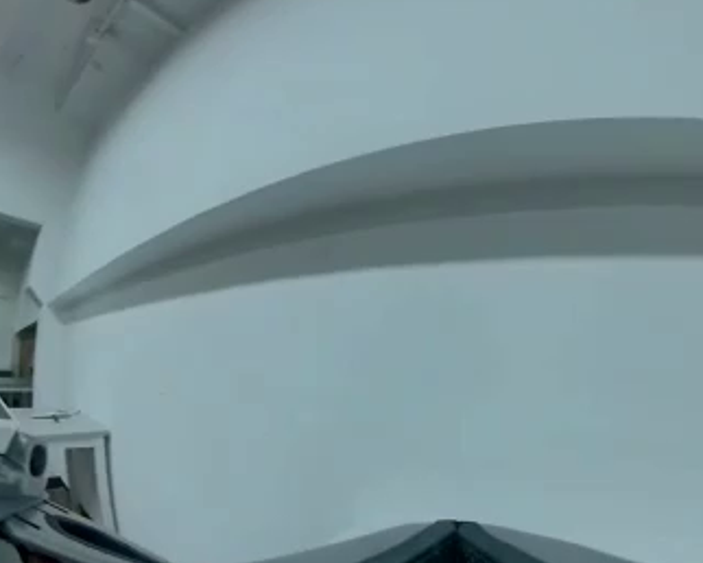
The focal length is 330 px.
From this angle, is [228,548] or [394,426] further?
[228,548]

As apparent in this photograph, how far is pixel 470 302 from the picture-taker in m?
0.59

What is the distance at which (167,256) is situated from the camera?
1353 mm

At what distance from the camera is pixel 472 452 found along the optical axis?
0.51 meters

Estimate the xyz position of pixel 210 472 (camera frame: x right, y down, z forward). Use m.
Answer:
(-0.481, 0.566, 0.958)

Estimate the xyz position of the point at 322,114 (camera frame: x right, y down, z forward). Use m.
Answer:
(-0.079, -0.375, 0.765)

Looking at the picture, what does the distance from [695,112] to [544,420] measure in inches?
22.13

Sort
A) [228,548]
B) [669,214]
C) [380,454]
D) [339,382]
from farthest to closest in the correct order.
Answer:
1. [228,548]
2. [339,382]
3. [380,454]
4. [669,214]

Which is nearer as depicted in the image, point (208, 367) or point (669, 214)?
point (669, 214)

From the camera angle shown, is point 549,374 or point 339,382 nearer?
point 549,374

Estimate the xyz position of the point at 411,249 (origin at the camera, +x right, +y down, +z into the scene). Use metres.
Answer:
(0.124, -0.069, 0.706)

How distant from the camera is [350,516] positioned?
622 millimetres

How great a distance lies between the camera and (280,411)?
81.5 centimetres

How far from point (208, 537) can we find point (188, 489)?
0.587ft

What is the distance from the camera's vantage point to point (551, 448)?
0.42m

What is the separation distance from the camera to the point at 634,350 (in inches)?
15.33

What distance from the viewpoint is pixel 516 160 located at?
1.813 ft

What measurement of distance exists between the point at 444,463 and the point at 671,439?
0.41 meters

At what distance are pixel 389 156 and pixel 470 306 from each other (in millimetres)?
324

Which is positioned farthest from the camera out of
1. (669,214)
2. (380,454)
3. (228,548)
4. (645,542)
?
(228,548)

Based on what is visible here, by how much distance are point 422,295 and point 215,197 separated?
0.64 meters

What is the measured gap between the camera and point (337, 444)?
0.69 m

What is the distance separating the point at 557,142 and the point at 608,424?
488mm
